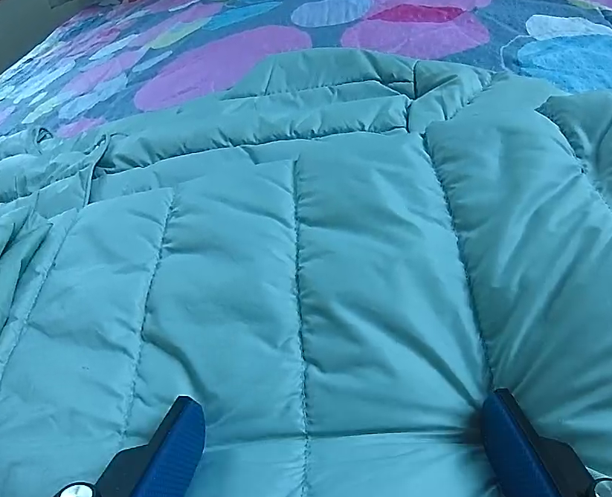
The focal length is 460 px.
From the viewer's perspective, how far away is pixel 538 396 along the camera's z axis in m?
0.097

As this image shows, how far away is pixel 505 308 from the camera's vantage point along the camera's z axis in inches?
4.53

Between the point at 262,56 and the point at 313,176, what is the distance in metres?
0.219

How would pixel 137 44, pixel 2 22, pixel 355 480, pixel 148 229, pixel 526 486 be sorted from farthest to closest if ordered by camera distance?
pixel 2 22
pixel 137 44
pixel 148 229
pixel 355 480
pixel 526 486

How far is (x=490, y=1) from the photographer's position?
14.29 inches

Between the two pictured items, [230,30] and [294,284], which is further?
[230,30]

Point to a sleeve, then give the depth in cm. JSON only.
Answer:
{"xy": [584, 264], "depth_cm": 10.9}

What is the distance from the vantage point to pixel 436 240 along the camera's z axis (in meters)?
0.136

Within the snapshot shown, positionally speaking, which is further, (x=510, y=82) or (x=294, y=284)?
(x=510, y=82)

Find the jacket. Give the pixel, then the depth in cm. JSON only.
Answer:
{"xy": [308, 264], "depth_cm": 14.4}

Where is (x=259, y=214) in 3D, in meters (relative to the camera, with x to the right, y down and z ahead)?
(-0.017, -0.013, 0.167)

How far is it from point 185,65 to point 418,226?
12.88 inches

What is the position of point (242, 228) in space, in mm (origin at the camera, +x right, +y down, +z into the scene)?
(-23, -7, 164)

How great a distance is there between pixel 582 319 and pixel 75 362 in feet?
0.511

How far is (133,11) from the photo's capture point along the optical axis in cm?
86.5

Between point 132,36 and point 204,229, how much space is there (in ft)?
1.904

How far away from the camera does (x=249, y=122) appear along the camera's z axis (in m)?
0.218

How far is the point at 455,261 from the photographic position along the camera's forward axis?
0.428 feet

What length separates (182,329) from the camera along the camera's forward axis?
139 millimetres
